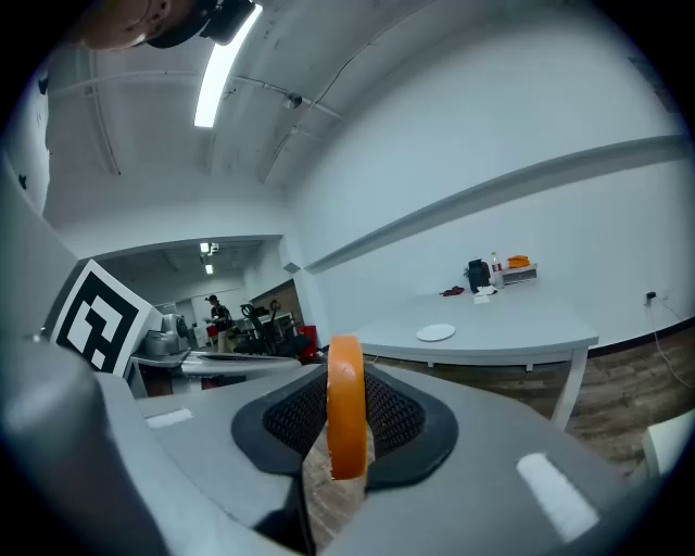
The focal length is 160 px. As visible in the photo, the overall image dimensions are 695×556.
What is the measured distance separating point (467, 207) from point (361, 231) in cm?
101.7

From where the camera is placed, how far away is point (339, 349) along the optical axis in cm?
10.5

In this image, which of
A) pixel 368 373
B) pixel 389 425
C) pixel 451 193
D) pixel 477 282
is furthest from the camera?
pixel 451 193

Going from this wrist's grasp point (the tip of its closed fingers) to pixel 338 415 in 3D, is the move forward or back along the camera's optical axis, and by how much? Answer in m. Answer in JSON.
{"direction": "back", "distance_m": 0.025}

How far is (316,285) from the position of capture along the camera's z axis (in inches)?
103.70

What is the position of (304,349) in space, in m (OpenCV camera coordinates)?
(-0.634, 1.021, 2.215)

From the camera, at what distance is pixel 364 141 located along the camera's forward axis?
1.43 m

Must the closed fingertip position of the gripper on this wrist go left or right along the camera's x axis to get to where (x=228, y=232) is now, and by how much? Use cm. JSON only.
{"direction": "left", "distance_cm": 164.2}

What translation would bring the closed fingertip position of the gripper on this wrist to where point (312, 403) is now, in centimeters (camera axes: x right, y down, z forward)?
(-1.4, 1.9, -2.7)

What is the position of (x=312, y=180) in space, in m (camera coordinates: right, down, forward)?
(-0.515, -1.380, 2.094)

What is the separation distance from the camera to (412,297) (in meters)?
1.55

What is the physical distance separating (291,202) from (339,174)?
115.7 centimetres

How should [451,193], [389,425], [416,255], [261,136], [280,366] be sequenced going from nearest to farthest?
[389,425] < [280,366] < [451,193] < [416,255] < [261,136]

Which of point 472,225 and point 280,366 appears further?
point 472,225

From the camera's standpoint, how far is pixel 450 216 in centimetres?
118.9

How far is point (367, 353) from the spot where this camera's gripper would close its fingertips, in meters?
0.69

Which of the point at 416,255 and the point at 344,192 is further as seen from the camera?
the point at 344,192

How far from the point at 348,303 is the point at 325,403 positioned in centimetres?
210.2

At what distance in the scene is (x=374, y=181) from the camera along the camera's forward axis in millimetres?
1464

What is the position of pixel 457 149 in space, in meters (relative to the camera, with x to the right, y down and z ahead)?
(0.820, -0.971, 0.908)

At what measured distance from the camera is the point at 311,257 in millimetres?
2377

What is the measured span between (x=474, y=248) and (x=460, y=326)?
0.87m

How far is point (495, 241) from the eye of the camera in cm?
97.8

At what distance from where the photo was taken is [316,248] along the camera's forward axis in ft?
7.38

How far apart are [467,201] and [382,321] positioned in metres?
1.15

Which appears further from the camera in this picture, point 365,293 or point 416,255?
point 365,293

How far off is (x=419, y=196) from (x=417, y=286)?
0.81m
